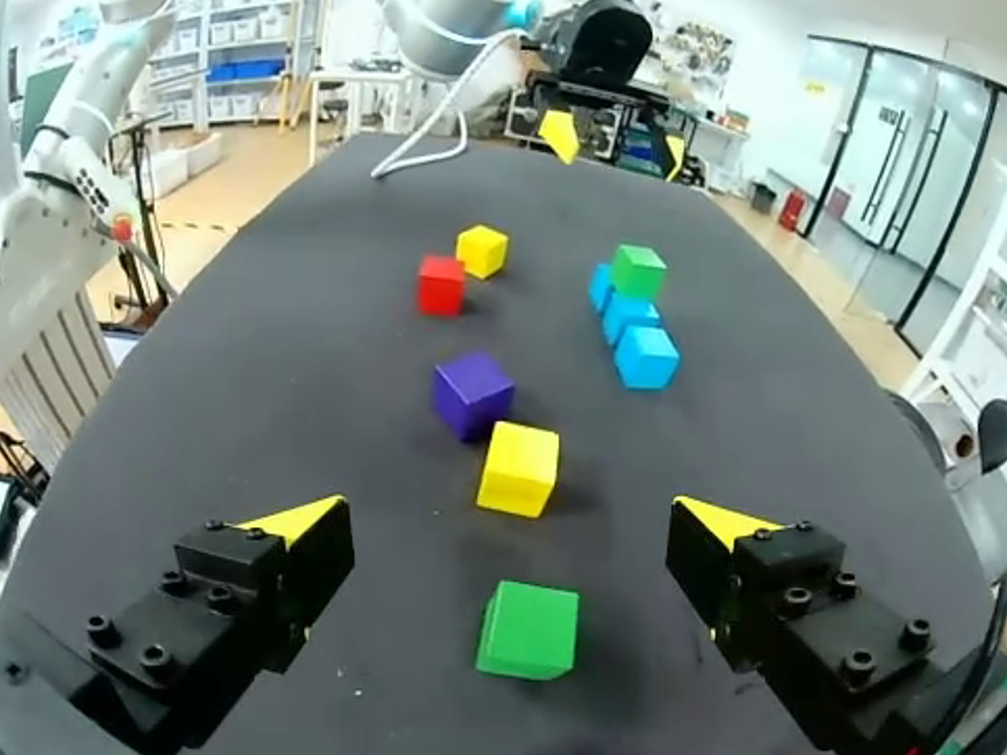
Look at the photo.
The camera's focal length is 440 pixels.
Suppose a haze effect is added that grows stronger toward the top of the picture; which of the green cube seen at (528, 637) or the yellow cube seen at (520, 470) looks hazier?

the yellow cube

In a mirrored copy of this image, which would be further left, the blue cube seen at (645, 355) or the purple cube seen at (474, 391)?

the blue cube

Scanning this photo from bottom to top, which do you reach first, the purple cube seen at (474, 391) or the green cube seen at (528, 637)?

the green cube

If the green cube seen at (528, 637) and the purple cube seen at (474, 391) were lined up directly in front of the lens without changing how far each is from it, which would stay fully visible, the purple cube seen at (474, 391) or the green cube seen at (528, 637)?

the green cube

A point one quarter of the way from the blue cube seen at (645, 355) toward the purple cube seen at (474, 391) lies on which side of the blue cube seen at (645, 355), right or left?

left

